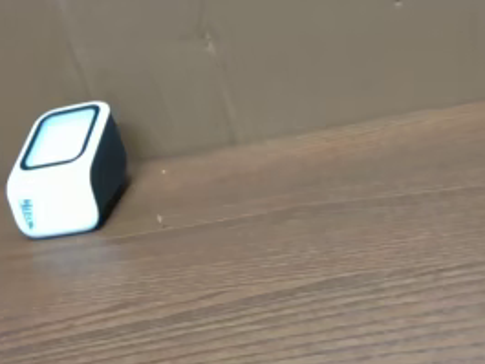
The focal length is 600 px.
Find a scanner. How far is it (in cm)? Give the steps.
Pixel: (68, 172)
Edge pixels: (8, 182), (126, 159)
Apparent size = √((126 - 8)² + (182 - 159)²) = 120 px
Actual size ≈ 11.8 cm
Depth = focal length · actual size / apparent size = 600 · 11.8 / 120 = 59.0 cm
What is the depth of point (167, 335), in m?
0.402
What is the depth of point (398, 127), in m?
0.606
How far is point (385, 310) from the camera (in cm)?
37.2
